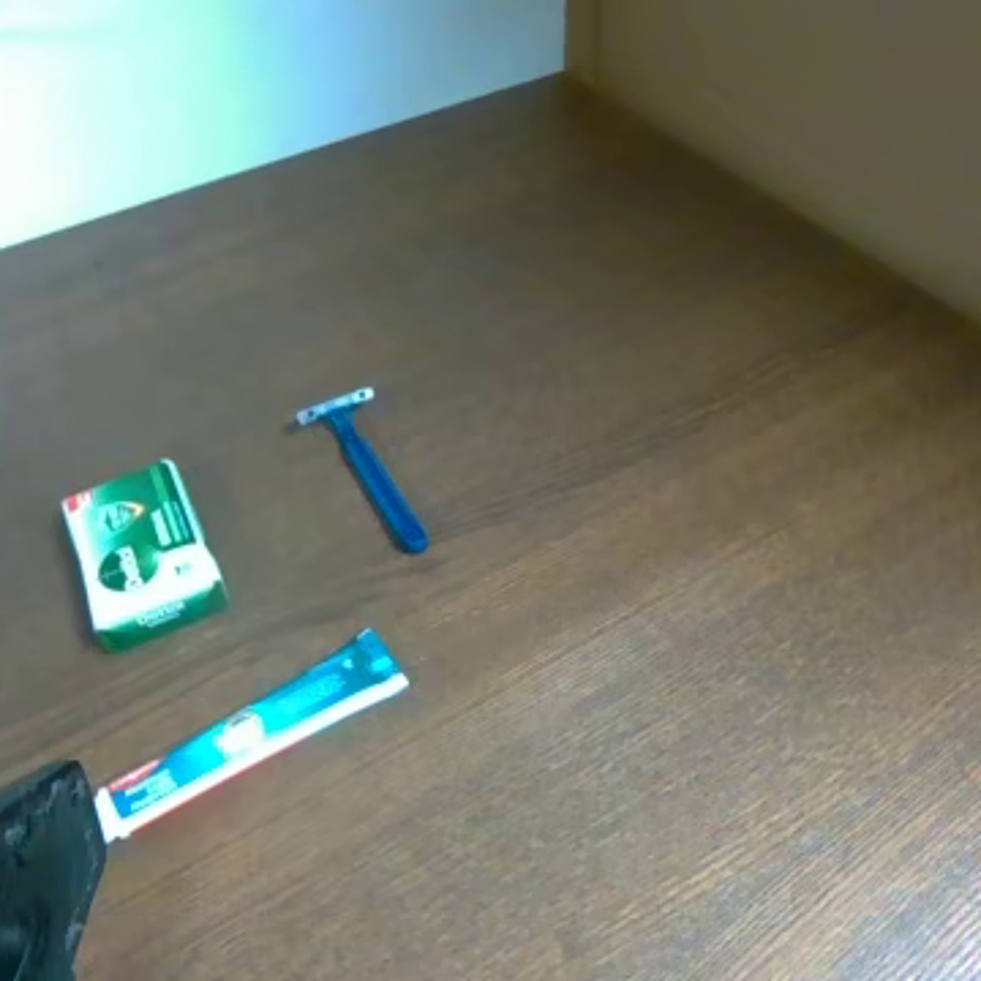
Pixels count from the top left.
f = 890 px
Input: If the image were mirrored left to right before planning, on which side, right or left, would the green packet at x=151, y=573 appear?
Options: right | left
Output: right
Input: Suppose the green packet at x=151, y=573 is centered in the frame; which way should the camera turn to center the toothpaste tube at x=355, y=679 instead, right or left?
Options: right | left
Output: right
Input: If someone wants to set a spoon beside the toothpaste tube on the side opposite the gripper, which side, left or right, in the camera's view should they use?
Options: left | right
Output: left
